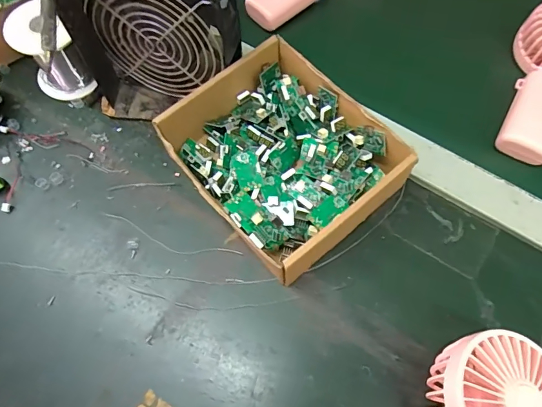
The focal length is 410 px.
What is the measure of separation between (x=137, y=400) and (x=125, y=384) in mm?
15

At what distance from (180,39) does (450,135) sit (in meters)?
0.32

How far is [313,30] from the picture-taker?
46.1cm

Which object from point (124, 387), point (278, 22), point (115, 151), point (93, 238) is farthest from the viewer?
point (278, 22)

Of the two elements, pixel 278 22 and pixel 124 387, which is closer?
pixel 124 387

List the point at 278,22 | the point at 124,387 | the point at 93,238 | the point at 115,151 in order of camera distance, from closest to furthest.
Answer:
the point at 124,387 → the point at 93,238 → the point at 115,151 → the point at 278,22

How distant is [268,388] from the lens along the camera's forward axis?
296mm

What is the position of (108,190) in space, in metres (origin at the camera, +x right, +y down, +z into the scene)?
(-0.143, -0.011, 0.363)

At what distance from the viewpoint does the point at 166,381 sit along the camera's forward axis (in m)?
0.30

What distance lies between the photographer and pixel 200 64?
353 mm

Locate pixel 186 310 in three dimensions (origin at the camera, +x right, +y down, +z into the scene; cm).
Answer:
(-6.6, 8.3, 31.9)

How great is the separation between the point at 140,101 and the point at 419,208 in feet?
0.90

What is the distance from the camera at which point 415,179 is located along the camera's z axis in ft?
1.16

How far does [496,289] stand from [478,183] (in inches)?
3.63

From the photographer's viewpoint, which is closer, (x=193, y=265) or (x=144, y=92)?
(x=193, y=265)

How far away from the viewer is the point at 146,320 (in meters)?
0.32

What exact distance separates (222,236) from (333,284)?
9.8 centimetres

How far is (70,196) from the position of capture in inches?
14.43

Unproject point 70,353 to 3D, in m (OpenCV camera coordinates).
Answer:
(-0.151, 0.113, 0.309)

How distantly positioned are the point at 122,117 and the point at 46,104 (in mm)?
80

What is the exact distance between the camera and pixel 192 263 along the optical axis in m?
0.33

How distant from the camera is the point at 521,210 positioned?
13.38 inches

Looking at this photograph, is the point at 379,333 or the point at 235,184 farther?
the point at 235,184
